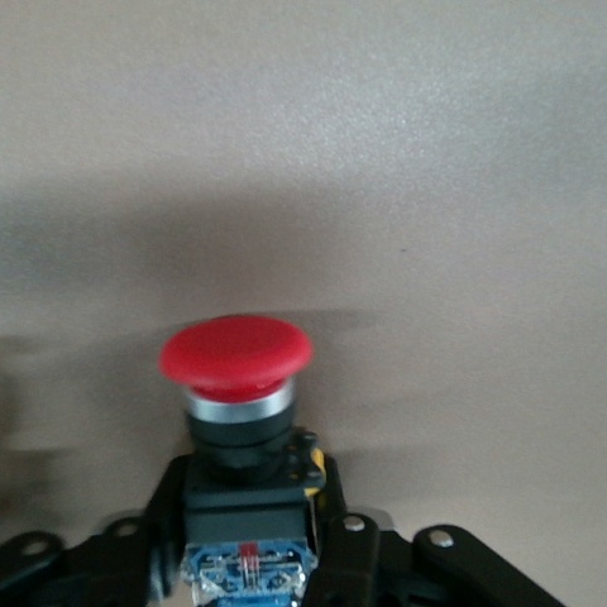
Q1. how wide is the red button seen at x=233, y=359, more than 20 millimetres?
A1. yes

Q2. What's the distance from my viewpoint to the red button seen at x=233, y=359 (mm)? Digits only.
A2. 123

